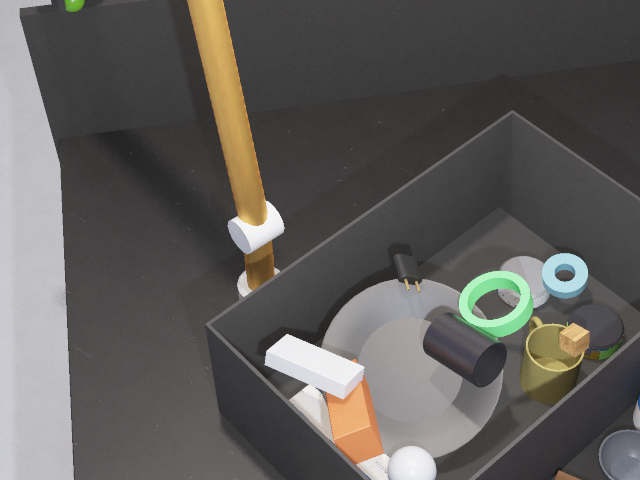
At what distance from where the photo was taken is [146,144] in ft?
6.908

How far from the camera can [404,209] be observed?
1.765m

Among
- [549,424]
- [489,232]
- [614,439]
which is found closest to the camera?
[549,424]

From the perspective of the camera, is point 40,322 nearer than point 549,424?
No

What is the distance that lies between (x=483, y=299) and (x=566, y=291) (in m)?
0.134

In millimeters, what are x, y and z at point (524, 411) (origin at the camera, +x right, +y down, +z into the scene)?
(298, 250, 1735)

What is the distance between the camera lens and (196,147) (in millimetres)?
2098

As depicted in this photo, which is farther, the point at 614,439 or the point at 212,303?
the point at 212,303

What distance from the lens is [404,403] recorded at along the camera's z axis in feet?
5.536

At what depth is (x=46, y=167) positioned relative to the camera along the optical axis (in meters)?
2.979

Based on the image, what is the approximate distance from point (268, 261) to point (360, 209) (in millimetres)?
263

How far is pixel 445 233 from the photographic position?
1.908m

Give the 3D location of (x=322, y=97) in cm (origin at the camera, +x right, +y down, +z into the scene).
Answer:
(0.5, -25.8, 215.4)

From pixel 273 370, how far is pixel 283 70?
1.911 feet

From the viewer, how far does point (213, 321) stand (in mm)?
1583

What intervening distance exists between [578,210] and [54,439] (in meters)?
1.240

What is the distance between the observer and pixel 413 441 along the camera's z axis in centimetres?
166.4
